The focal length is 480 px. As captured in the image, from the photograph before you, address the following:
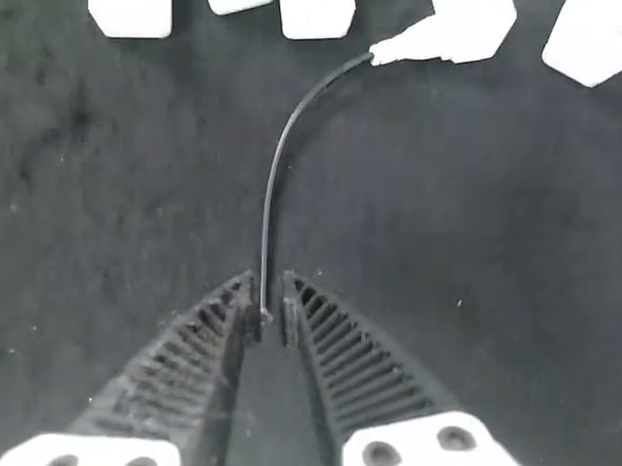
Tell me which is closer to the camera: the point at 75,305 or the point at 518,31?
the point at 75,305

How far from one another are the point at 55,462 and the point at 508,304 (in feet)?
0.59

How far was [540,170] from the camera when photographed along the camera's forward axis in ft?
0.70

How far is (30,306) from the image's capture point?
18.8 centimetres

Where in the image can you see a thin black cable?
(273, 176)

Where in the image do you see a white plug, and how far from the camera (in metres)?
(452, 29), 0.198 metres

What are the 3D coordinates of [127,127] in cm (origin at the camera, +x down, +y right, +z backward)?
(-4.4, -7.7, -20.2)

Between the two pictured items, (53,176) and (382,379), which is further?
(53,176)

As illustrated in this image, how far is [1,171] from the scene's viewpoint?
0.640ft

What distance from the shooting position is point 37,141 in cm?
19.8

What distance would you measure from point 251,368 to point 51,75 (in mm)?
149

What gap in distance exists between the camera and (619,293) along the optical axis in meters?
0.21

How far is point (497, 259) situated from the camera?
0.21m

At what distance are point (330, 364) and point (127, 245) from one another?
0.13 metres

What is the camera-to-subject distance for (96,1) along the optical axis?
0.18m

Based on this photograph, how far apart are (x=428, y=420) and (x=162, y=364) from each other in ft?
0.17

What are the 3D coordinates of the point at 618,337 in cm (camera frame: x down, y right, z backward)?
(4.4, 12.9, -20.6)

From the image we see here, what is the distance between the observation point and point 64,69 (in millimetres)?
204

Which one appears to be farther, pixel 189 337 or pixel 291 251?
pixel 291 251
